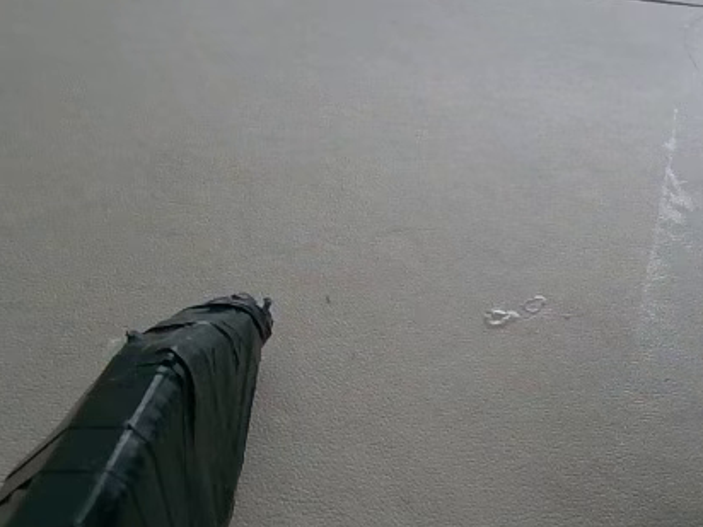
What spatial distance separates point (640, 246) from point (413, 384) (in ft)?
0.217

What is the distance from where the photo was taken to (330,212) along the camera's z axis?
145 mm

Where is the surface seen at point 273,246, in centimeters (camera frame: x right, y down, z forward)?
(-1.5, -0.3, 13.6)

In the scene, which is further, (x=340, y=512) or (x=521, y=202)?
(x=521, y=202)

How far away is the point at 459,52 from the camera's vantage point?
0.671ft

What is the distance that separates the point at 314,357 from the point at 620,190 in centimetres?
9.0

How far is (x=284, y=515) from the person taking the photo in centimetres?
9.5

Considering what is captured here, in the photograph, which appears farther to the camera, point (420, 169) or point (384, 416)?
point (420, 169)

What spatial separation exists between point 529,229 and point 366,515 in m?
0.075

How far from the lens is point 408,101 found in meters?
0.180

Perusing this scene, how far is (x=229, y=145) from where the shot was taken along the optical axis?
0.523 feet

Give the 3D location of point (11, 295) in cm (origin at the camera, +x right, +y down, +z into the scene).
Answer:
(-5.9, 0.6, 12.3)

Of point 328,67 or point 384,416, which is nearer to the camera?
point 384,416

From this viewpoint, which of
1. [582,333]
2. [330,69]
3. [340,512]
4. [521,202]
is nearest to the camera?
[340,512]

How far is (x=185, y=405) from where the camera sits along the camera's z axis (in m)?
0.072

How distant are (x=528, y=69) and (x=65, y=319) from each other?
14.8 centimetres

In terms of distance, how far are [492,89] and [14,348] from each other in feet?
0.447

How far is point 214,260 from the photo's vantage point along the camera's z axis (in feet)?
0.434

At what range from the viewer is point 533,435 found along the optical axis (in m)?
0.106

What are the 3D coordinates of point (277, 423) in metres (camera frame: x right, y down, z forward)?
(-0.011, 0.025, 0.106)

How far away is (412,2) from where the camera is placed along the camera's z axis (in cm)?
22.8

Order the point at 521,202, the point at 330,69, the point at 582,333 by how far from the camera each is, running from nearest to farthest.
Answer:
the point at 582,333 → the point at 521,202 → the point at 330,69

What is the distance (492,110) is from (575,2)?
0.094m
